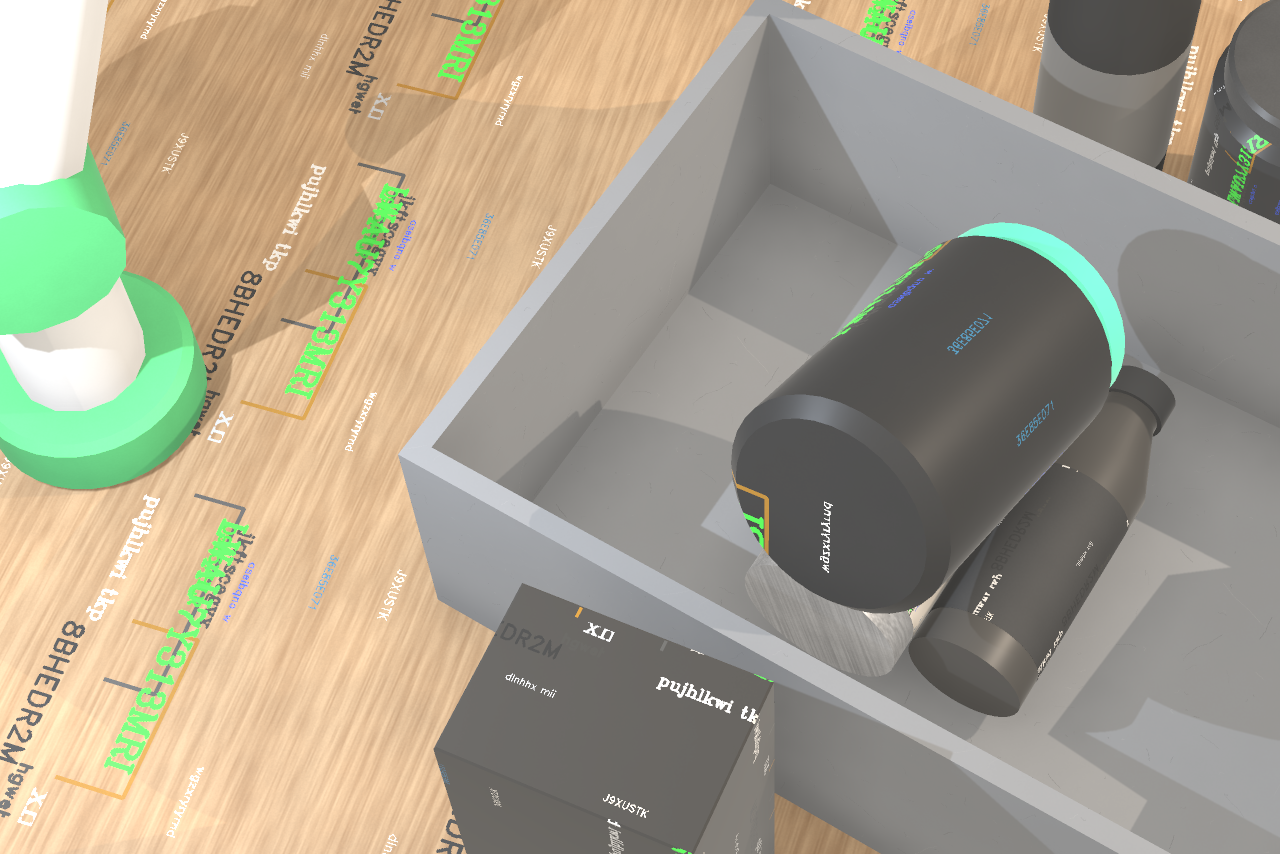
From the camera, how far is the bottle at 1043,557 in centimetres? 91.8
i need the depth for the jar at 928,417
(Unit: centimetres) 79.9
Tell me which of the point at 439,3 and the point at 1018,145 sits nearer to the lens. point at 1018,145
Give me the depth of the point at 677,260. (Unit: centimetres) 101.6
